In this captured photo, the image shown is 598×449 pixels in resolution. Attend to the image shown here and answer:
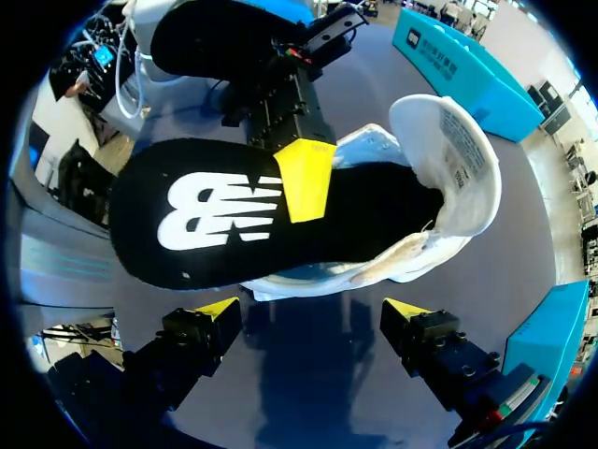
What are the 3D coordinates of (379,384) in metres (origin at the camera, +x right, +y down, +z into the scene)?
(0.079, 0.181, 0.167)

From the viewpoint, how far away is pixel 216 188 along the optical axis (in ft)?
0.219

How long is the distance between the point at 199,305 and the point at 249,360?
8.4 centimetres

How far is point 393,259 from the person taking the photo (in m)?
0.101

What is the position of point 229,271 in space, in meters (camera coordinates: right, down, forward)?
(-0.033, 0.017, 0.073)

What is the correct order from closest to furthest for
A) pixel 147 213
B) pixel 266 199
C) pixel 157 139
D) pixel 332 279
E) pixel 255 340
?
pixel 147 213 < pixel 266 199 < pixel 332 279 < pixel 255 340 < pixel 157 139

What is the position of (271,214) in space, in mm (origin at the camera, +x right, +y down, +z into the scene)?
(-18, -7, 85)

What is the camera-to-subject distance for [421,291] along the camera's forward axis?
0.636 ft

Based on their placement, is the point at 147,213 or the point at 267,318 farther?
the point at 267,318

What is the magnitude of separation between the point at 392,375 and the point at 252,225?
0.748ft

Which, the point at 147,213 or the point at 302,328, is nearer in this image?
the point at 147,213

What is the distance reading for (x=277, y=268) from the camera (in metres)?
0.090

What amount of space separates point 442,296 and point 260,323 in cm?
21.4

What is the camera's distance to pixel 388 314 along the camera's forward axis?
3.75 inches

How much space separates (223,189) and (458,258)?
0.870 feet

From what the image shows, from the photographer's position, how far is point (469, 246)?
0.675 feet

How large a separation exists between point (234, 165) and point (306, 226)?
0.047 metres

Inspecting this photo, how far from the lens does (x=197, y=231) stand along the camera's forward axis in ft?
0.206

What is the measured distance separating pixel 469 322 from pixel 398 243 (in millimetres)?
225

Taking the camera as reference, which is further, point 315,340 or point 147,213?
point 315,340

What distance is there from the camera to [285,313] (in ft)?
0.619

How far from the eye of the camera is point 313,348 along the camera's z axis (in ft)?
0.590

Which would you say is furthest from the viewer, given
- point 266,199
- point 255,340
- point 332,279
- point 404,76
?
point 404,76
